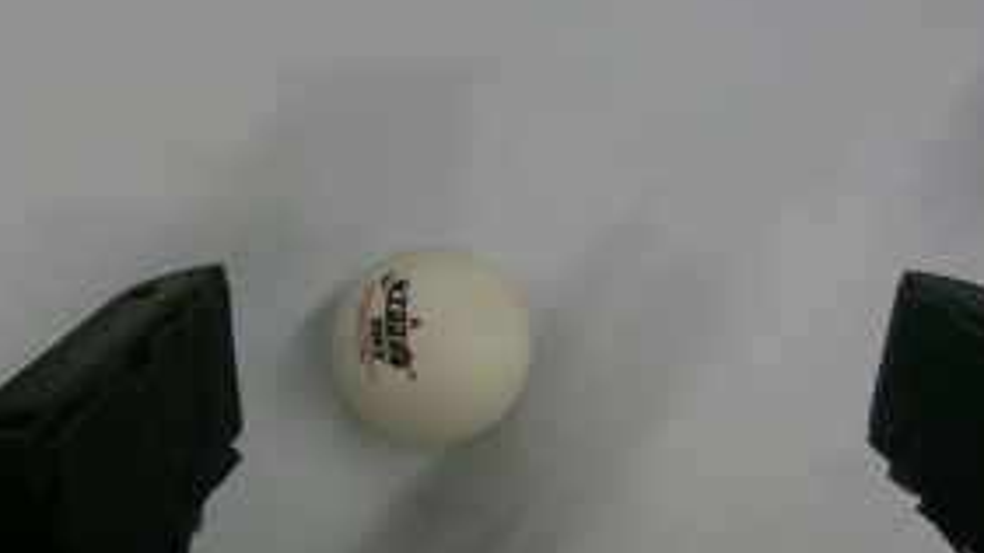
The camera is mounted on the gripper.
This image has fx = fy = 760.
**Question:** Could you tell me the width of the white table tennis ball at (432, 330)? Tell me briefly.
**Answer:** Probably around 4 centimetres.

